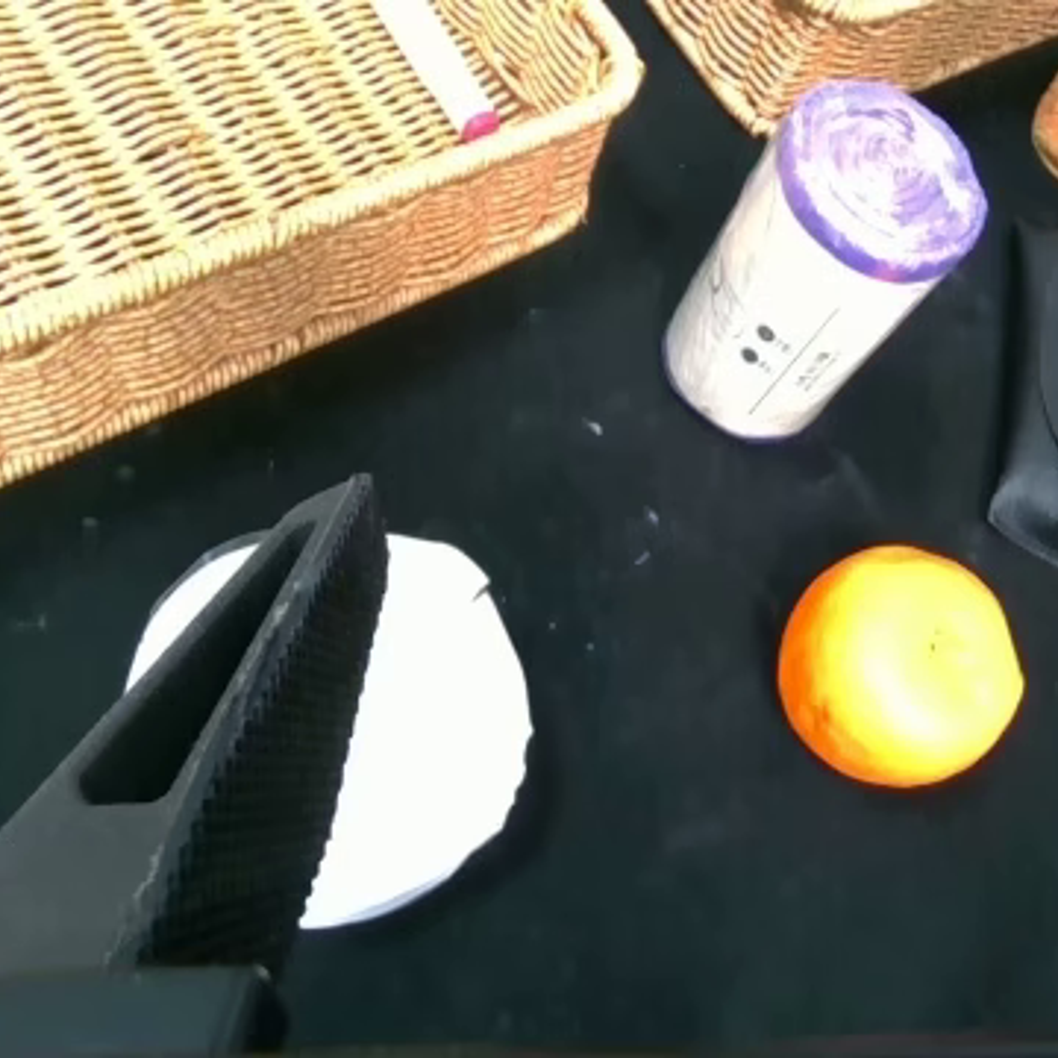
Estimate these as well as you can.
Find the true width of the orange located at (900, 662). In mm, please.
Around 73 millimetres
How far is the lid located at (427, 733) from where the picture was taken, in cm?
Around 24.8 centimetres
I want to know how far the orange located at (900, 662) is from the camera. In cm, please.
Around 27.9 centimetres
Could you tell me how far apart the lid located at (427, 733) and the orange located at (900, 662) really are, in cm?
Around 13.6 centimetres
